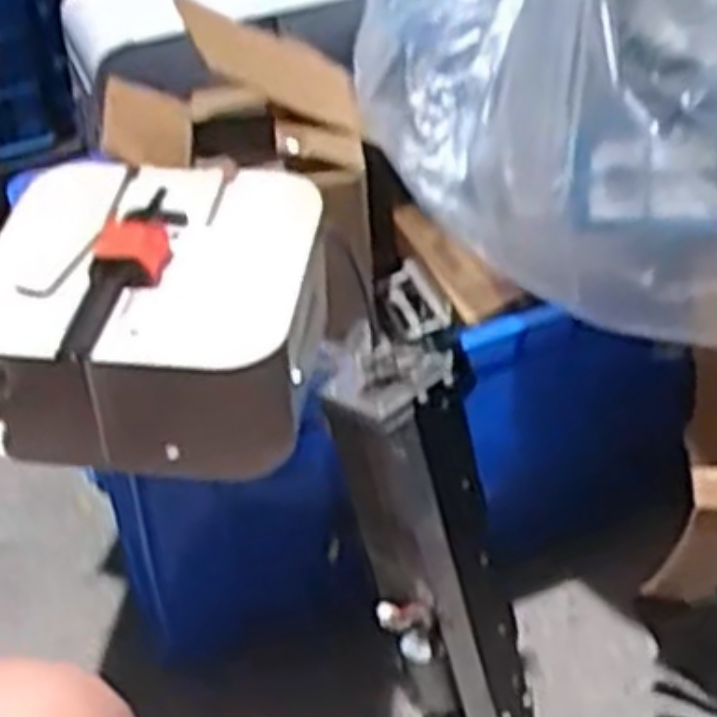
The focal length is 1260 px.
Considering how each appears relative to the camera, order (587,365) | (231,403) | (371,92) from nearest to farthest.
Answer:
(231,403) < (587,365) < (371,92)

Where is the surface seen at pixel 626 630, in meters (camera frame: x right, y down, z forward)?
(0.253, 0.257, 1.196)

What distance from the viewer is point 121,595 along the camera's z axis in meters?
1.25

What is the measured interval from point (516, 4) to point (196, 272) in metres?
0.41

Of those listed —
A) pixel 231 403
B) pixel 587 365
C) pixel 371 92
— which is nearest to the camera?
pixel 231 403

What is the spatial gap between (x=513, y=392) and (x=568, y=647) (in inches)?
11.16

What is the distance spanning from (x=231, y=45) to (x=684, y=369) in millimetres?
510

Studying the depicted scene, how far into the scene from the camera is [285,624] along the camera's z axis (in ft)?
3.90

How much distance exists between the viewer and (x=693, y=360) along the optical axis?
99.3 centimetres

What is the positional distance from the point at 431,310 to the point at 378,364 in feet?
0.73

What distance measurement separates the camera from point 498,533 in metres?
1.20

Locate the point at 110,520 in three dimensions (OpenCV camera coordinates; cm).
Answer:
(-24.5, 16.0, 123.2)

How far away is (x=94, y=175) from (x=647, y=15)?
44.3 cm

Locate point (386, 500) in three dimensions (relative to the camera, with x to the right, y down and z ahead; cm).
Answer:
(2.2, 11.1, 99.0)

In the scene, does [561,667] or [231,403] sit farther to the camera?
[561,667]

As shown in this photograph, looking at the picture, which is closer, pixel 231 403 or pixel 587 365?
pixel 231 403

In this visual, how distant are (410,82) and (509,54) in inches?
3.71

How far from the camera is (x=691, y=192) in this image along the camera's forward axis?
952 mm

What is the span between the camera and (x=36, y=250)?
3.087ft

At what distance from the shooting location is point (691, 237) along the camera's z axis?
934mm

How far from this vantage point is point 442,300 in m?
1.15

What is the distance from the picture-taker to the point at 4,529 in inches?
49.02

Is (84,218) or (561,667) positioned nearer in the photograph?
(84,218)
